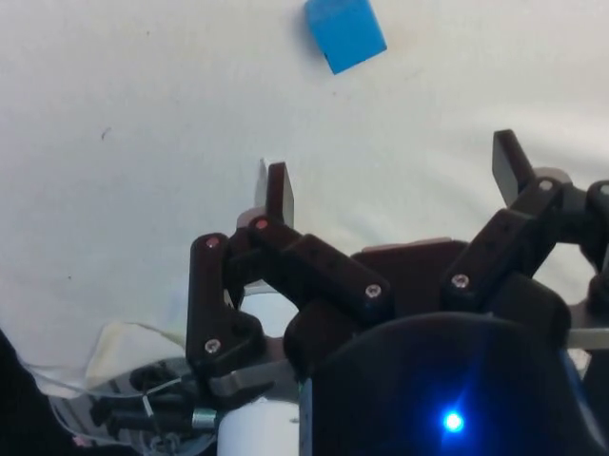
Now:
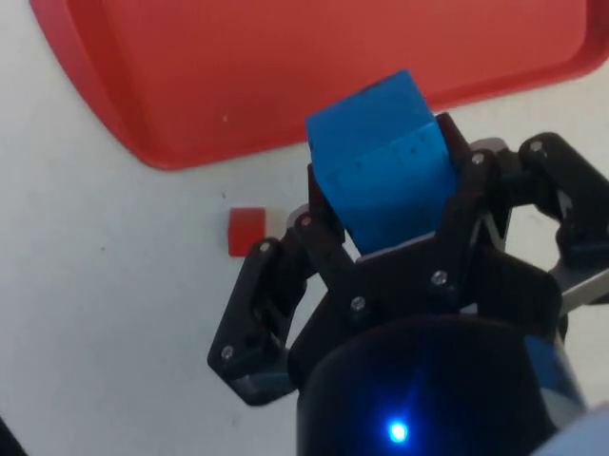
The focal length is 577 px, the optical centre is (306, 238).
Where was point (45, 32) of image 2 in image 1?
out of view
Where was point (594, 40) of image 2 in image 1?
out of view
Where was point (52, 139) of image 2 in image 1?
out of view
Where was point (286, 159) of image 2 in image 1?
out of view
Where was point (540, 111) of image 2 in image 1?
out of view
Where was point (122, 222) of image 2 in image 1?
out of view
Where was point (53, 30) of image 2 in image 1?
out of view
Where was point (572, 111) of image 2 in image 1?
out of view
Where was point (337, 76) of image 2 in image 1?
out of view
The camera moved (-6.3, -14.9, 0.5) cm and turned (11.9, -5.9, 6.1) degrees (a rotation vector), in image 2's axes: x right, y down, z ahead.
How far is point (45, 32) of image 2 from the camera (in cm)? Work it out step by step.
Same point in image 1: out of view, so can't triangulate
Depth: about 36.6 cm
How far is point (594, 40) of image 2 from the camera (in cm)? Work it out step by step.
Same point in image 1: out of view, so can't triangulate
Depth: about 40.2 cm
